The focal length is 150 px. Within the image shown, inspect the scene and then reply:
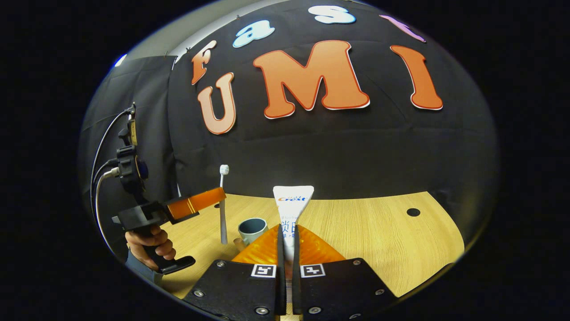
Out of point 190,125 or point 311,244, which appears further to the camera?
point 190,125

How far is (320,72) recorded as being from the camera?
335 millimetres

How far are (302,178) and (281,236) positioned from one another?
0.418 meters

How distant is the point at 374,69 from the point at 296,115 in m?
0.311

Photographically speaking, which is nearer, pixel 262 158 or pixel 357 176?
pixel 357 176

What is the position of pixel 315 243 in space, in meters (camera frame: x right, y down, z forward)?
(0.023, 0.074, 0.101)

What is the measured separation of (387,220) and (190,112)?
1027mm

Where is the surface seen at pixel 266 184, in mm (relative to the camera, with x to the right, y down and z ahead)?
(-88, 96, 600)

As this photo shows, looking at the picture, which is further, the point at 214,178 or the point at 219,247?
the point at 214,178

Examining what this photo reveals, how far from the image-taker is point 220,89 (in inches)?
19.84

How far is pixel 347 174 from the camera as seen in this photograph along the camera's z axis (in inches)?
17.85

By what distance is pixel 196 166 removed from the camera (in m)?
0.707

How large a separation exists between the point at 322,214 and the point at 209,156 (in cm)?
62.1

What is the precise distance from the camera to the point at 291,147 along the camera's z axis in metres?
0.492

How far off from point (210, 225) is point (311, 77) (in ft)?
2.188

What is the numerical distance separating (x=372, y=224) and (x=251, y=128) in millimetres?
553

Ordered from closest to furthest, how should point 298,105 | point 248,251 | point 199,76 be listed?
point 248,251 → point 298,105 → point 199,76

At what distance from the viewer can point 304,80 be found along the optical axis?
0.367 m

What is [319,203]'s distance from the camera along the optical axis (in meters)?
0.507

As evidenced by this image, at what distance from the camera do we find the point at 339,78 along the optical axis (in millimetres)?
323

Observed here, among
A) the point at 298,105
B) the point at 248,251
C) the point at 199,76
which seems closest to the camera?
the point at 248,251

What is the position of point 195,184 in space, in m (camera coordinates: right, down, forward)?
(-0.570, 0.140, 0.748)

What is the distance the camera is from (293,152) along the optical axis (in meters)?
0.496
